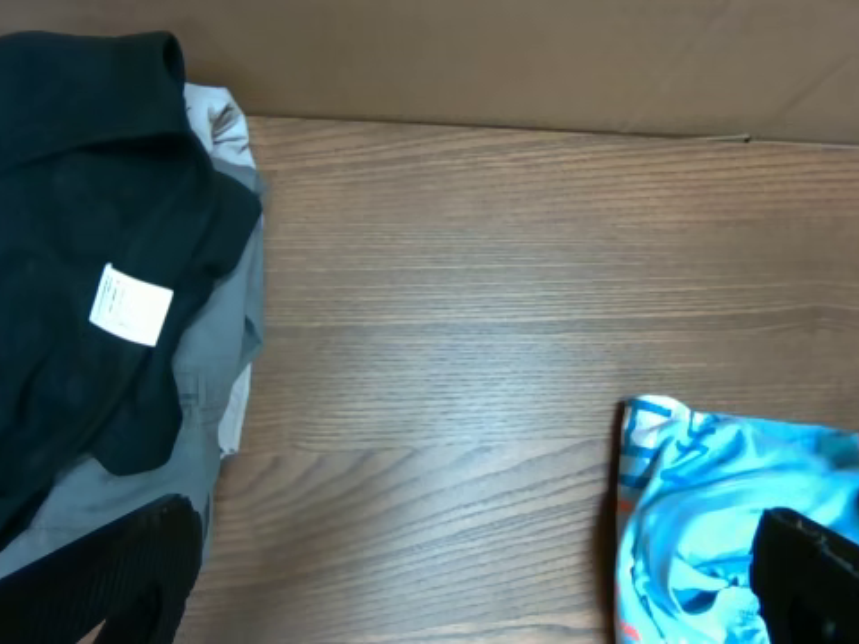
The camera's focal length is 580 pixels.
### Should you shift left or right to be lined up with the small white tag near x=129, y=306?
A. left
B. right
A

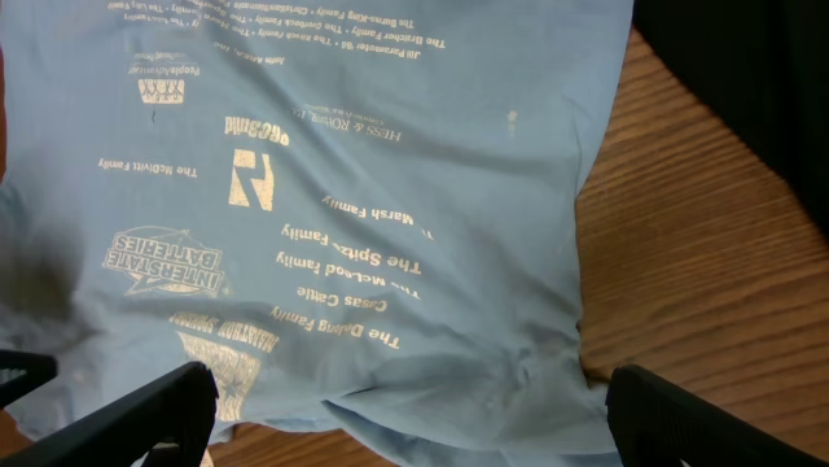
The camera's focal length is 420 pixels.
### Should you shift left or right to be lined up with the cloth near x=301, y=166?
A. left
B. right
A

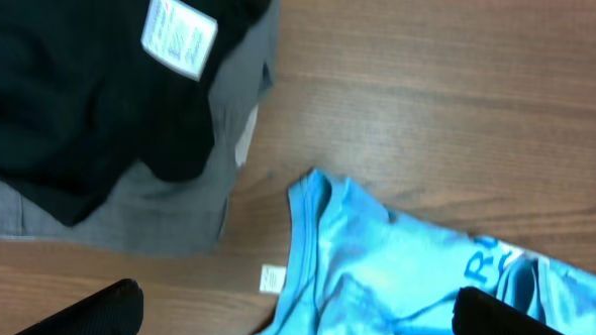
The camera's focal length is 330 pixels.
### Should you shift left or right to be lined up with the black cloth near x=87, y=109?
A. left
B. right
A

